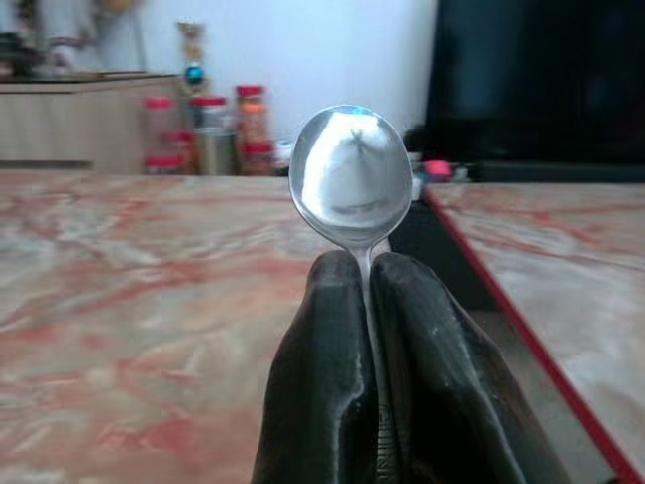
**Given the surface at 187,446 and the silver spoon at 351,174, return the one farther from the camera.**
the surface at 187,446

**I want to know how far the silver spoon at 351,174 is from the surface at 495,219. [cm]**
57.8 centimetres

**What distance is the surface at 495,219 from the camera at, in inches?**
25.3 inches

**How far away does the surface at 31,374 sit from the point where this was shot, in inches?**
11.5 inches

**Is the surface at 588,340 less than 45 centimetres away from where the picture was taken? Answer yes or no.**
yes

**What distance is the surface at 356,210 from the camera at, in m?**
0.124 metres

